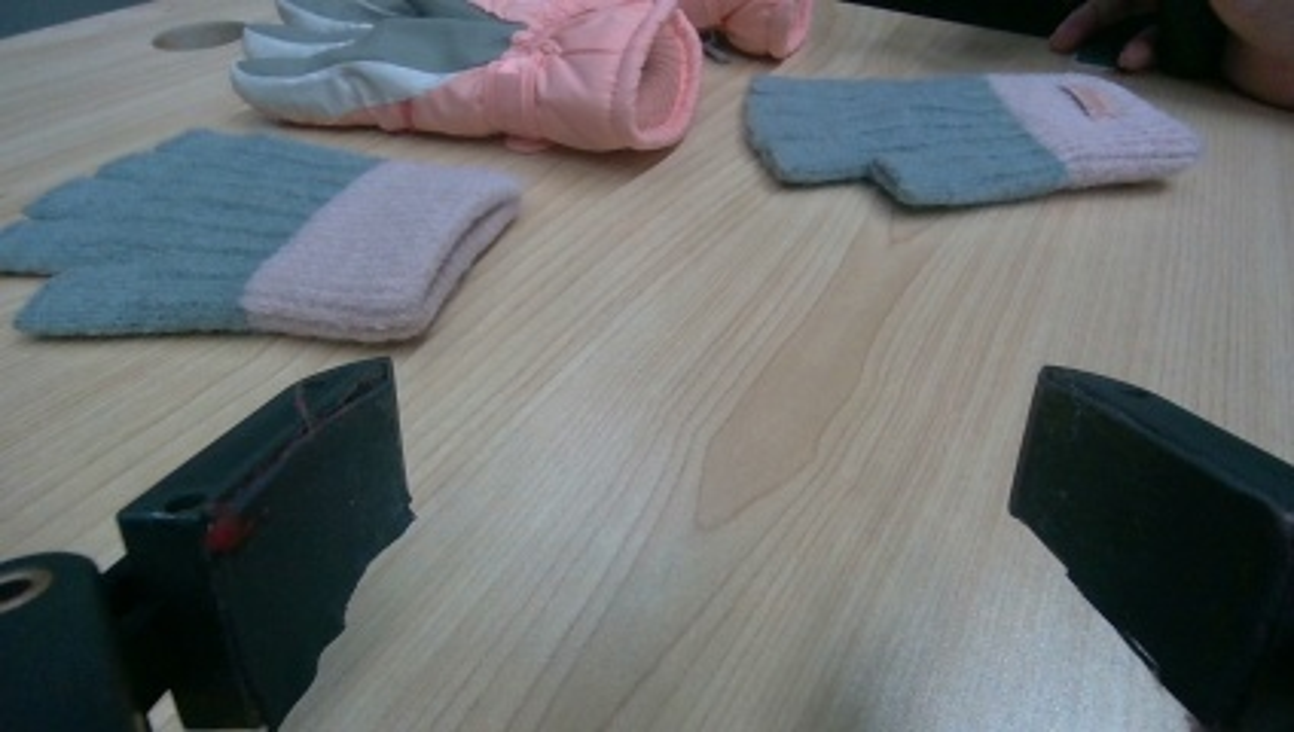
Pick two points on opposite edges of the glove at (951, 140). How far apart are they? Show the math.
Real size ≈ 16.3 cm
Opposite edges: (749, 143), (1198, 137)
Size in pixels = √((1198 - 749)² + (143 - 137)²) = 449 px
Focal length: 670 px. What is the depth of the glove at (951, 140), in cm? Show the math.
Depth = focal length · real size / size in pixels = 670 · 16.3 / 449 = 24.3 cm
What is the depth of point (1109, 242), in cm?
22.1
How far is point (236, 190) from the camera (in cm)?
22.3
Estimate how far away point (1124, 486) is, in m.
0.07
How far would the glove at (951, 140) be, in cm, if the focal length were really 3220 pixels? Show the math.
Depth = focal length · real size / size in pixels = 3220 · 16.3 / 449 = 116.9 cm
